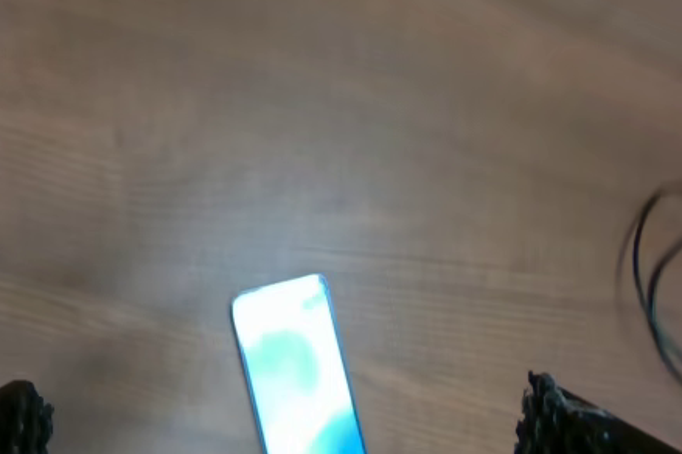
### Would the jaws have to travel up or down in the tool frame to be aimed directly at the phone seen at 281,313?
down

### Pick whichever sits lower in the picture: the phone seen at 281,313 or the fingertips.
the fingertips

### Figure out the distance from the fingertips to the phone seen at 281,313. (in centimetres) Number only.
28.8

